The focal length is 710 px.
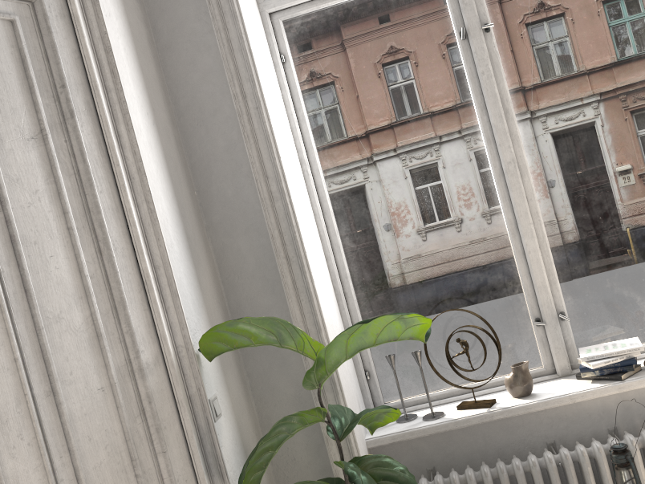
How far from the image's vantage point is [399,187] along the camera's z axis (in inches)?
126

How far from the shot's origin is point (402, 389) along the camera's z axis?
3239mm

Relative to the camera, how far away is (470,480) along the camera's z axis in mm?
2805

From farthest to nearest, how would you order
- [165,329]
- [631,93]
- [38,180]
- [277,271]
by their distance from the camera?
[631,93]
[277,271]
[165,329]
[38,180]

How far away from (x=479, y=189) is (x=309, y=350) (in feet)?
4.16

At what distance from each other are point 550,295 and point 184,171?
1645 millimetres

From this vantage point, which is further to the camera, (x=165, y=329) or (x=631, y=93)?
(x=631, y=93)

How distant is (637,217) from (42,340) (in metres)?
2.46

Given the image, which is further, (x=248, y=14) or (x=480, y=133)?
(x=480, y=133)

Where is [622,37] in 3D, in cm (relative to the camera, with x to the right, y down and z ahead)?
(129, -88, 305)

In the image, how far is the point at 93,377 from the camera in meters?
1.90

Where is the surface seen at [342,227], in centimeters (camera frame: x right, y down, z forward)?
(9, -7, 324)

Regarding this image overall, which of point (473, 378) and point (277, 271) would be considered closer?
point (277, 271)

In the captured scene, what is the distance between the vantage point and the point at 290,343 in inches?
90.8

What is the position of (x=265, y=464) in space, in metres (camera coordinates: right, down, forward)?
(-0.18, 0.69, 2.20)

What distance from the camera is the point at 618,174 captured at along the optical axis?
3075 mm

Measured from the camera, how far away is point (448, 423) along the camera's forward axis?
2913 mm

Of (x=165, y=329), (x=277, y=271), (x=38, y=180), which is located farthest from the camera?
(x=277, y=271)

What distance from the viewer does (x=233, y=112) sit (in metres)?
2.77

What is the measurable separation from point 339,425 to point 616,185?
5.40 ft

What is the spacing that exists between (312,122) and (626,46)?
1.39 metres

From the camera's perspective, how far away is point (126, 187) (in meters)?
2.10

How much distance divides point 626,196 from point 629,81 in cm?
49
